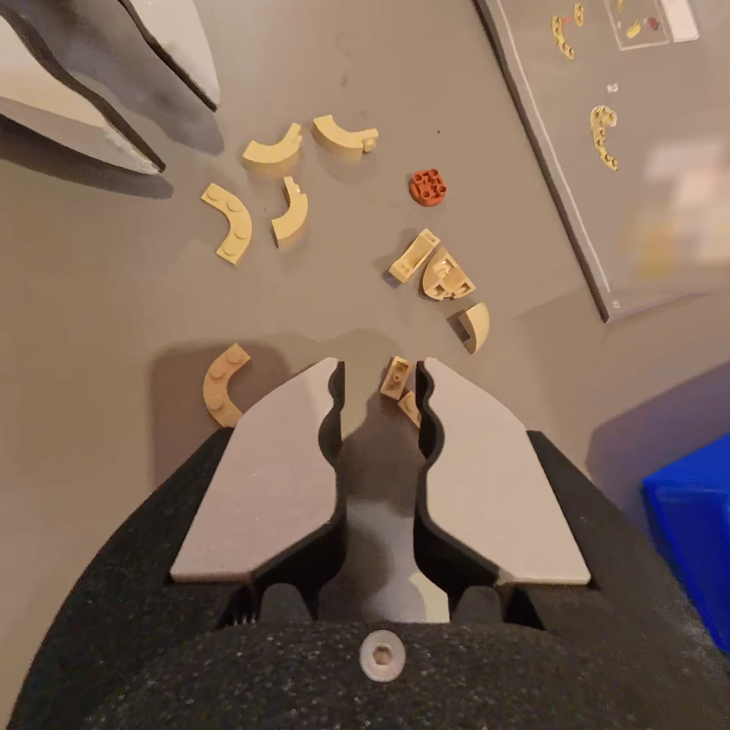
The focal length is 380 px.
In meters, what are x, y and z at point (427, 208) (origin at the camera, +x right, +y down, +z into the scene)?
(0.028, -0.068, 0.173)

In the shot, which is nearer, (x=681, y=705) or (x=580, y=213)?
(x=681, y=705)

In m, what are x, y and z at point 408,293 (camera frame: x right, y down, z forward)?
(0.019, -0.029, 0.163)

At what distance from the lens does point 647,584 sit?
0.189 ft

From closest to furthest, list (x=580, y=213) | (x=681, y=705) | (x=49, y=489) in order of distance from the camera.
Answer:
(x=681, y=705)
(x=49, y=489)
(x=580, y=213)

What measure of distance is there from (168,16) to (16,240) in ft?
0.30

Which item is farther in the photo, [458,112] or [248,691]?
[458,112]

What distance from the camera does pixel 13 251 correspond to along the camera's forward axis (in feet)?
0.47

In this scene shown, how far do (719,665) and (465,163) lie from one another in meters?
0.19

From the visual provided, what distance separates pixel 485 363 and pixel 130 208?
0.15 m

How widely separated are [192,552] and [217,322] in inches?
3.96

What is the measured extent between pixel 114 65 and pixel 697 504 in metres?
0.27

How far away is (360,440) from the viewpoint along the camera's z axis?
14.8cm

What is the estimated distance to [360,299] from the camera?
160 millimetres

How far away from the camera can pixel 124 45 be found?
0.17 m

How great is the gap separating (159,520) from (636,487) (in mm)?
184

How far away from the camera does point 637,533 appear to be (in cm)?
6.6

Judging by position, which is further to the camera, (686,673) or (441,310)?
(441,310)

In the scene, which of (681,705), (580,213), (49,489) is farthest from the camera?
(580,213)

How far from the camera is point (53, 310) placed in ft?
0.47

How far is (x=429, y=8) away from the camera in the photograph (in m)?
0.19

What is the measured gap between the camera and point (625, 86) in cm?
19.9

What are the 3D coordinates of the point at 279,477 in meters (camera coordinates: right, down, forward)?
(-0.017, 0.024, 0.080)
